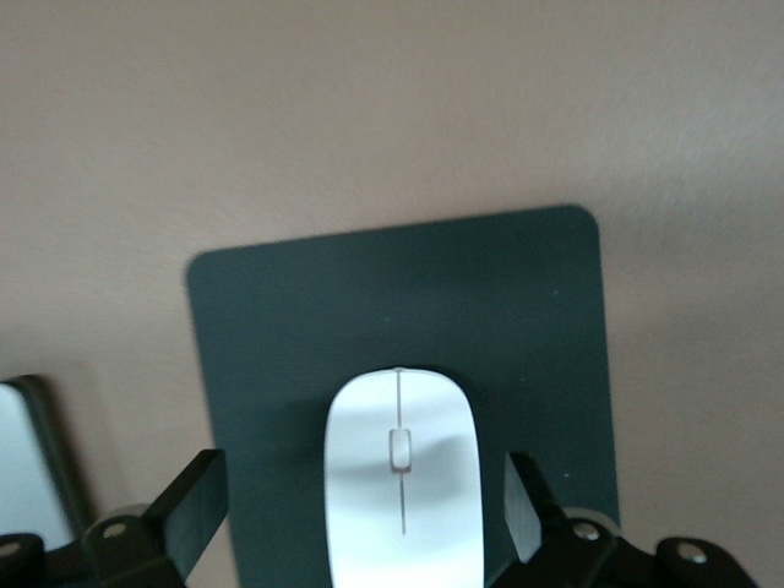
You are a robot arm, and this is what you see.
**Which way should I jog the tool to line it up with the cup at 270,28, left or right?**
not in view

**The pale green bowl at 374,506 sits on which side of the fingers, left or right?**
no pale green bowl in view

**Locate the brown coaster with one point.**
brown coaster not visible

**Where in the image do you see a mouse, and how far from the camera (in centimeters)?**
399,472, 17.3 cm

